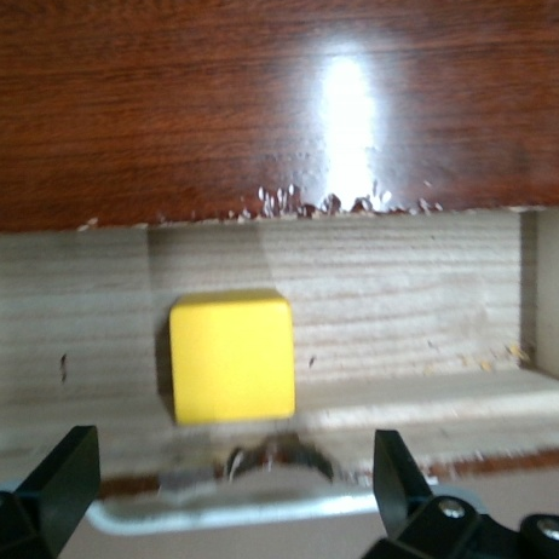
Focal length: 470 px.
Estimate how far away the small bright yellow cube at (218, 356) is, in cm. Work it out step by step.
True size: about 4.9 cm
Edges: (172, 359), (293, 352)
Apparent size = sqrt((293 - 172)^2 + (359 - 352)^2) = 121 px
Depth = focal length * true size / apparent size = 470 * 4.9 / 121 = 19.0 cm
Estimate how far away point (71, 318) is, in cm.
22.6
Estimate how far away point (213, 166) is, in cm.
14.4
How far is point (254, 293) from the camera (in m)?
0.214
